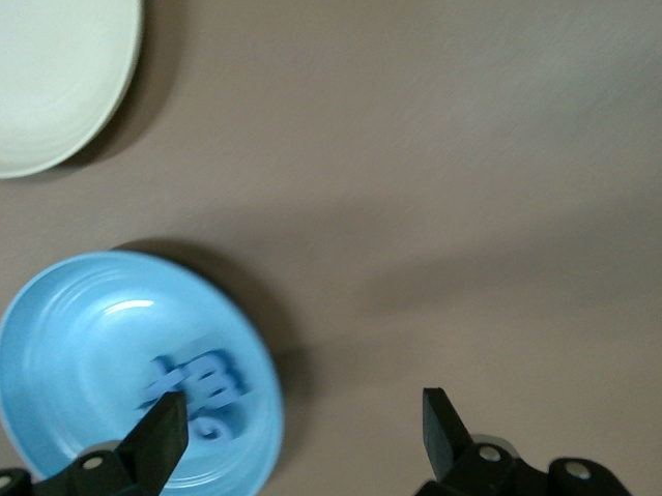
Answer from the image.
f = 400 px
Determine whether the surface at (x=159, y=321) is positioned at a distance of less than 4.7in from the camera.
Nope.

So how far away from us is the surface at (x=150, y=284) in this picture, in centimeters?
26.0cm.

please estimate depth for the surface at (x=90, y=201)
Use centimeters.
26.5cm.

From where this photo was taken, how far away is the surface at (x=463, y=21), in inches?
8.4in.

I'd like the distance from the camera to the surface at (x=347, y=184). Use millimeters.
240mm.

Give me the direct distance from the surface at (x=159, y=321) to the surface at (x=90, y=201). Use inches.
3.6in.

